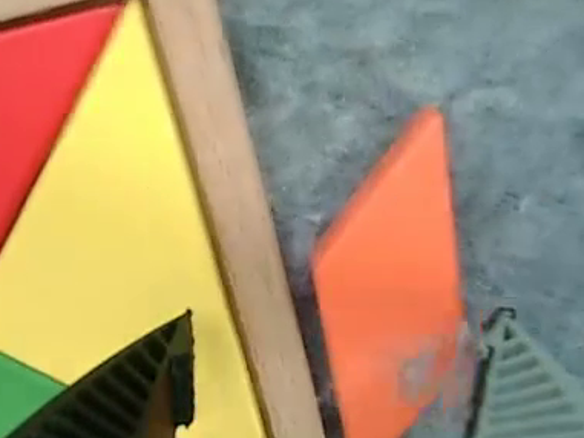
What is the distance between the camera and the spot at (91, 307)?
Options: 7 centimeters | 12 centimeters

12 centimeters

What is the depth value of the square wooden tray at (235, 221)?
Options: 7 centimeters | 12 centimeters | 5 centimeters

12 centimeters

20 centimeters: is the spot at (367, 383) farther than that from the camera?
Options: Yes | No

No

I'd like the distance from the camera to the spot at (428, 130).
Options: 5 centimeters | 12 centimeters

12 centimeters

how far is the spot at (367, 383) from the spot at (583, 251) in real life
Options: 5 centimeters | 2 centimeters

5 centimeters

Give me the depth of the spot at (456, 287).
Options: 13 centimeters | 8 centimeters

13 centimeters

Looking at this photo, what's the depth of the spot at (583, 251)?
Options: 56 centimeters | 13 centimeters | 27 centimeters

13 centimeters

